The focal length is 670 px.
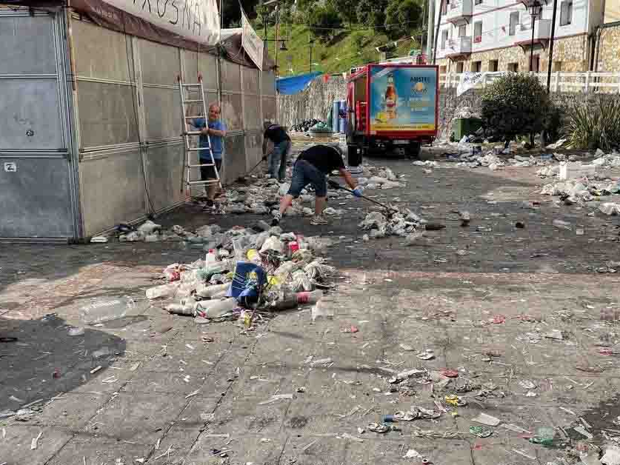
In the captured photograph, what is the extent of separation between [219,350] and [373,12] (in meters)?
61.1

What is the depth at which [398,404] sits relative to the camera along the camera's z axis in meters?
3.91

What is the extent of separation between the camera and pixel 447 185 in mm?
14653

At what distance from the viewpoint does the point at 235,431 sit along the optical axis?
3663mm

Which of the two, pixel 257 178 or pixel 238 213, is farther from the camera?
pixel 257 178

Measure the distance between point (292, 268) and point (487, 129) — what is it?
17582 millimetres

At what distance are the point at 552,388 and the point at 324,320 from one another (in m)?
1.97

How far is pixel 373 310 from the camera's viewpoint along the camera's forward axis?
5738mm

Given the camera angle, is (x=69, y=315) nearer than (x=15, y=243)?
Yes

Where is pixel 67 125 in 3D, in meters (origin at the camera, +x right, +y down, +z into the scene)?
(-2.92, -1.29, 8.19)

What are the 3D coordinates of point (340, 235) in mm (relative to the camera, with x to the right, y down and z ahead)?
(413, 46, 9077)

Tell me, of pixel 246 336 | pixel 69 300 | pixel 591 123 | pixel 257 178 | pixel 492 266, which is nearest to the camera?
pixel 246 336

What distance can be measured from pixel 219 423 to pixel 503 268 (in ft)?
14.4

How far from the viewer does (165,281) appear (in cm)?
675

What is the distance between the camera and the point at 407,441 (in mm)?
3490

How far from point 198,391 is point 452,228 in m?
6.17

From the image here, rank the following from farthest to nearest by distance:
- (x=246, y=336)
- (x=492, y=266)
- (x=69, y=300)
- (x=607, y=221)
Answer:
(x=607, y=221)
(x=492, y=266)
(x=69, y=300)
(x=246, y=336)

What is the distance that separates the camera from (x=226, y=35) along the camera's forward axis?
1479 cm

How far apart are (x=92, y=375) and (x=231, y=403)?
1.06m

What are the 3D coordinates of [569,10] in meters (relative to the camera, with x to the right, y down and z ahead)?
(13.60, -11.63, 34.67)

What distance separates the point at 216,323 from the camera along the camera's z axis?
17.9ft

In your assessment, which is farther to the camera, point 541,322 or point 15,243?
point 15,243

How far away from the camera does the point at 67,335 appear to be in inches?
206
